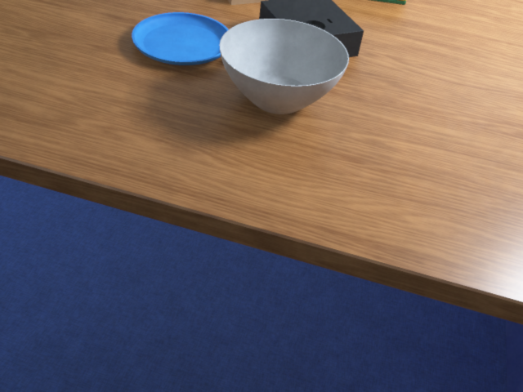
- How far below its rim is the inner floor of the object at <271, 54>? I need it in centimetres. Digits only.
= 6
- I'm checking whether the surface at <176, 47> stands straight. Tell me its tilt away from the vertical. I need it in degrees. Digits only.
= 90
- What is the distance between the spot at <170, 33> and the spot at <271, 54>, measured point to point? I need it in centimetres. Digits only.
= 16
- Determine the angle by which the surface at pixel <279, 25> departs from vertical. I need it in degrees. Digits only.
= 14
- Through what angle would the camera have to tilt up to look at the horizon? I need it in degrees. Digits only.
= 43
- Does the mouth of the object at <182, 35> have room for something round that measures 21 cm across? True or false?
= False
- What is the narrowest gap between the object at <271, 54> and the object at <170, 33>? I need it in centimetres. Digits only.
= 5
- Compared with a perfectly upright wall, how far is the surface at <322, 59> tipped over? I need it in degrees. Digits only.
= 31
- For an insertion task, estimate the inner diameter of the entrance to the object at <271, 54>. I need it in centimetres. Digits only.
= 15
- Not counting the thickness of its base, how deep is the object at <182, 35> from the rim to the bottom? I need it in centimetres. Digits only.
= 1
